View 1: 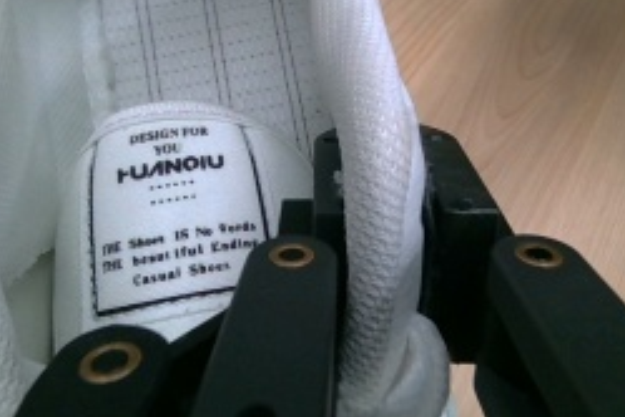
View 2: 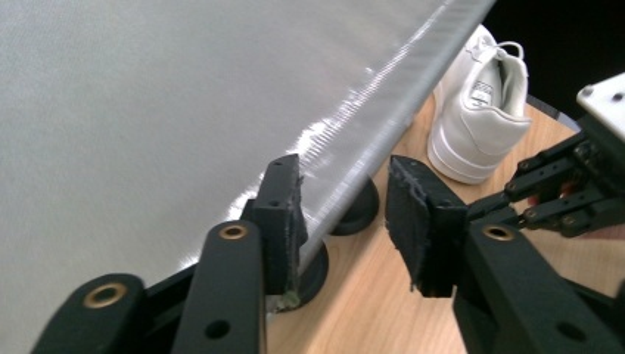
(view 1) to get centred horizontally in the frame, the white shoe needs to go right.
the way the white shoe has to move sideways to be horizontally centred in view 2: left.
